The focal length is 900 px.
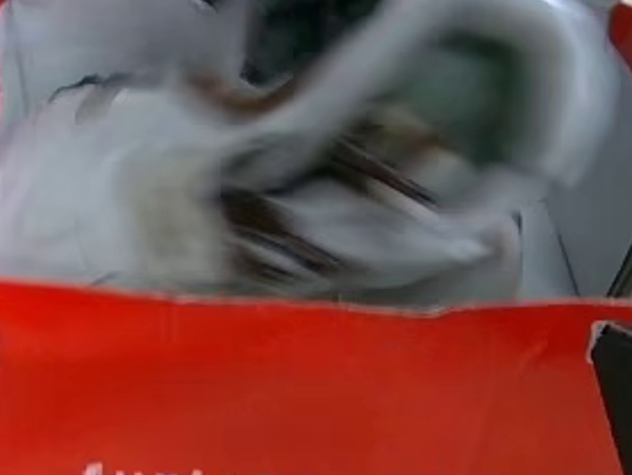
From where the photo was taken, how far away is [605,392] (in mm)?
108

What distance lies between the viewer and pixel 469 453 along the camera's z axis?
192 mm

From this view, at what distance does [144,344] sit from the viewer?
0.167 metres

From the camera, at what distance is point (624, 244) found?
0.251 metres

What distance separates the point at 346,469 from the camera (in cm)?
19.6

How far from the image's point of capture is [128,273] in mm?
211

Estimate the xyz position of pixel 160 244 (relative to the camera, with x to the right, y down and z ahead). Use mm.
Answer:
(-38, 2, 215)

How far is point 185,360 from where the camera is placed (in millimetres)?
170

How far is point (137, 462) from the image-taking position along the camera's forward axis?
7.63 inches

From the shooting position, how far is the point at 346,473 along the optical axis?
197 mm
